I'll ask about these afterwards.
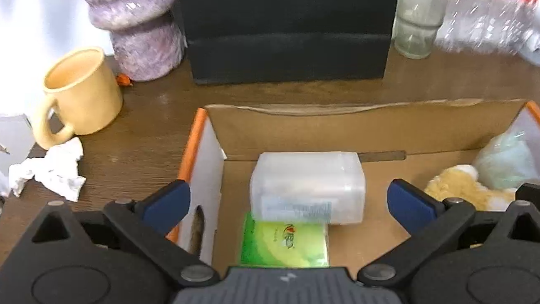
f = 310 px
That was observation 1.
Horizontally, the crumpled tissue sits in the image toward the left.
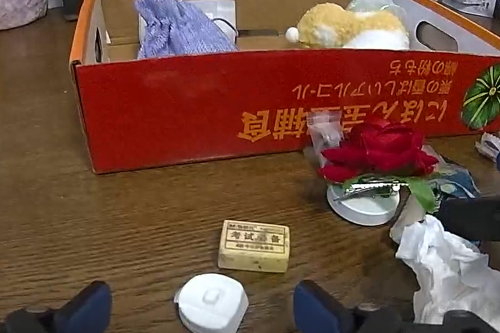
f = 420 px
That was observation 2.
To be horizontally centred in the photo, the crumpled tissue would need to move left.
